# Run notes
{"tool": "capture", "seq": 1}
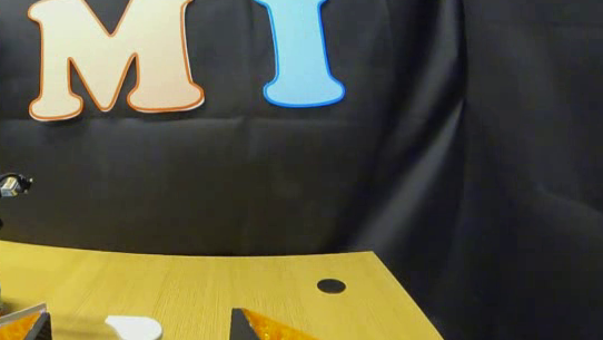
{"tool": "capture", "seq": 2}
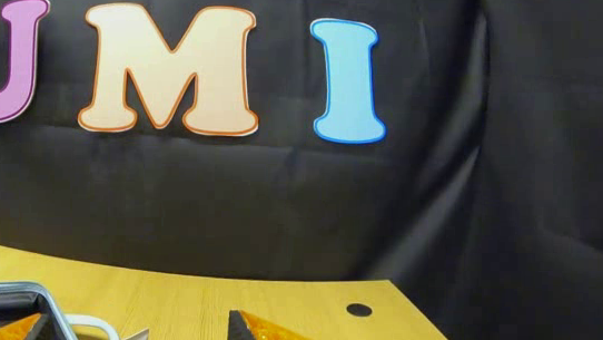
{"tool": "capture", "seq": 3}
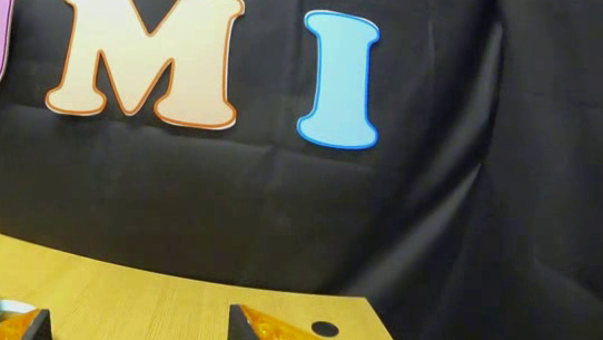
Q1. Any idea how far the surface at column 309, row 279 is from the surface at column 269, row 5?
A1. Approximately 64.6 cm.

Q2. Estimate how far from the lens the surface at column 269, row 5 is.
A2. That's 65.8 cm.

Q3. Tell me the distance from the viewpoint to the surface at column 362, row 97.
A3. Close to 71.4 cm.

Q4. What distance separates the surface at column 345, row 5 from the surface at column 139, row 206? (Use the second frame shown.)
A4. It's about 70.8 cm.

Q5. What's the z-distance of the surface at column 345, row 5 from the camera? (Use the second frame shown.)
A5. I'd estimate 77.3 cm.

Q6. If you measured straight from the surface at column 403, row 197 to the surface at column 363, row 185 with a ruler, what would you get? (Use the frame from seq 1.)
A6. Best guess: 11.8 cm.

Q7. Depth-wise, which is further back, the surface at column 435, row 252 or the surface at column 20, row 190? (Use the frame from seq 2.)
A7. It would be the surface at column 435, row 252.

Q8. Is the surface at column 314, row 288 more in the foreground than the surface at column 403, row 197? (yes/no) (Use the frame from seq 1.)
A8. Yes

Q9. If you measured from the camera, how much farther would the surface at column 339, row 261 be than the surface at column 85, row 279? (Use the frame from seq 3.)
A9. Roughly 22.0 cm.

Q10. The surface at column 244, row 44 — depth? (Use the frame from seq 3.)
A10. The surface at column 244, row 44 sits about 64.4 cm away.

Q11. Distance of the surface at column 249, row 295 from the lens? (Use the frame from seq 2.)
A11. I'd say 67.9 cm.

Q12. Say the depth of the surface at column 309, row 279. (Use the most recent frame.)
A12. It's 74.6 cm away.

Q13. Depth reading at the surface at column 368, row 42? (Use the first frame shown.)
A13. Around 73.6 cm.

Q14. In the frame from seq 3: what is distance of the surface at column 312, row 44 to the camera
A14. Looks like 68.2 cm.

